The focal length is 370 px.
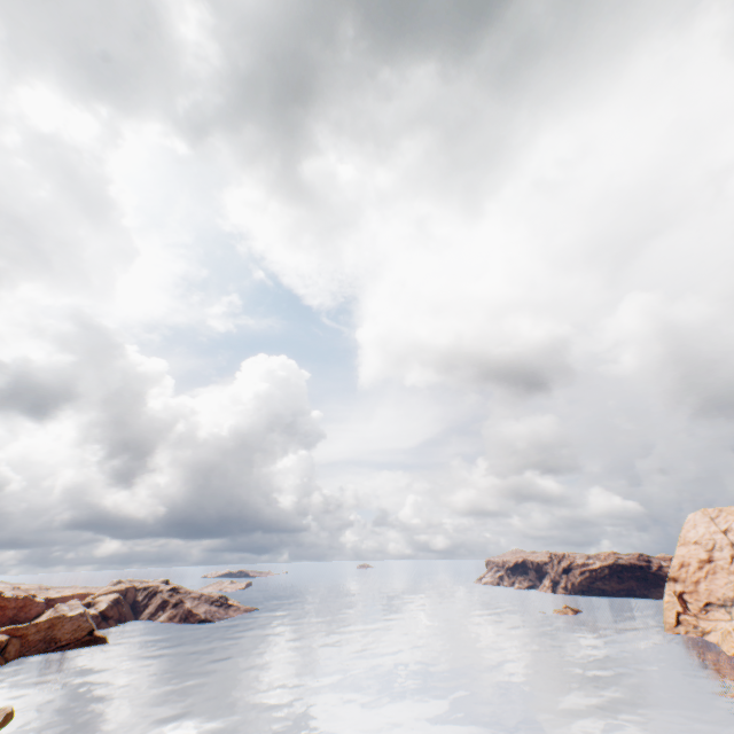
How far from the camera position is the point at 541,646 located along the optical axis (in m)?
79.2

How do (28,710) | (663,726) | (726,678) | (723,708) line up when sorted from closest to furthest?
1. (663,726)
2. (723,708)
3. (28,710)
4. (726,678)

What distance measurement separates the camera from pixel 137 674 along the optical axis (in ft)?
222

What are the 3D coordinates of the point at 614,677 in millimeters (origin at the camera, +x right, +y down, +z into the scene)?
(40974, 51432, 60844)

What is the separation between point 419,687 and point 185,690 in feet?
124

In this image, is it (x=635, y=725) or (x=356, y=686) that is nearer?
(x=635, y=725)

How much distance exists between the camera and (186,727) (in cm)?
4741

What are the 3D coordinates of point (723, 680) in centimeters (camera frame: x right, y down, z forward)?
(5658, 4984, 5831)

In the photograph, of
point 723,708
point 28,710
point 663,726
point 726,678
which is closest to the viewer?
point 663,726

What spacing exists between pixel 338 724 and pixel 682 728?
41.9 metres

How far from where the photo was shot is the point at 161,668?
71.1m

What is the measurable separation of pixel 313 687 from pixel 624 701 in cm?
4606

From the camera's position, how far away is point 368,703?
53.2 meters

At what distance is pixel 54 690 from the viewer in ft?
200

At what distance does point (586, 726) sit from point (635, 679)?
22985 mm

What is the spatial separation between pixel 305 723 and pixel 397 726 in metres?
12.0

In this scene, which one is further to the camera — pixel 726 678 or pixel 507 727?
pixel 726 678

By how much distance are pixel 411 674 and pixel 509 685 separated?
16356mm

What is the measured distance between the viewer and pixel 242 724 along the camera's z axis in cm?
4803

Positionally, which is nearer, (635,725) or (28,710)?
(635,725)

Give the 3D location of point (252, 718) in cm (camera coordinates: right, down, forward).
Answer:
(-1541, 4747, 4956)

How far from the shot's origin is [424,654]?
7562 cm

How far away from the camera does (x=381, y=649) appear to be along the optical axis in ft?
261
